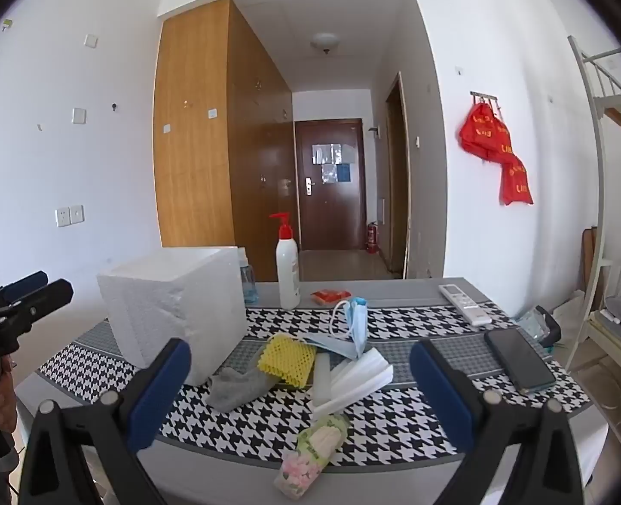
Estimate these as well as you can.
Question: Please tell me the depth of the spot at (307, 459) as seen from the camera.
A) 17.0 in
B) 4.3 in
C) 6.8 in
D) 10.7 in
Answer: C) 6.8 in

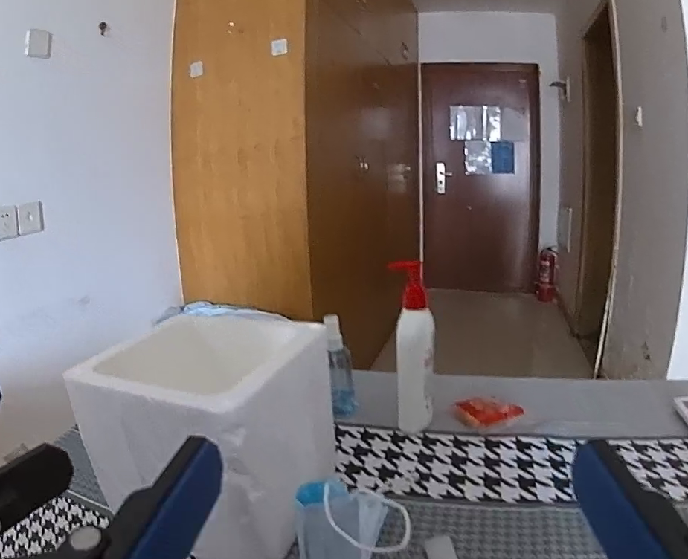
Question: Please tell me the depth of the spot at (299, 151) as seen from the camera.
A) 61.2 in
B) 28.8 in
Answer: A) 61.2 in

